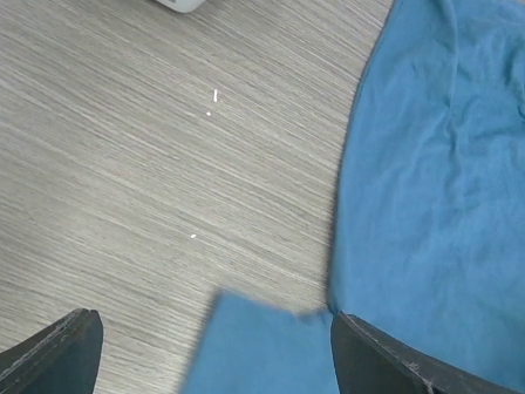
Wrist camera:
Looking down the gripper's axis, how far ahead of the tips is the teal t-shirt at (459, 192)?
Projected onto the approach axis, the distance from the fingertips to the teal t-shirt at (459, 192) comes to 25.4 centimeters.
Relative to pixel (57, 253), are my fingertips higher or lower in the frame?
The fingertips are lower in the frame.
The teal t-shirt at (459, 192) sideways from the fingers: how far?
The arm's lateral step to align the jaws with the teal t-shirt at (459, 192) is 23.3 centimeters to the right.
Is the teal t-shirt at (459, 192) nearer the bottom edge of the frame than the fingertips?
No.
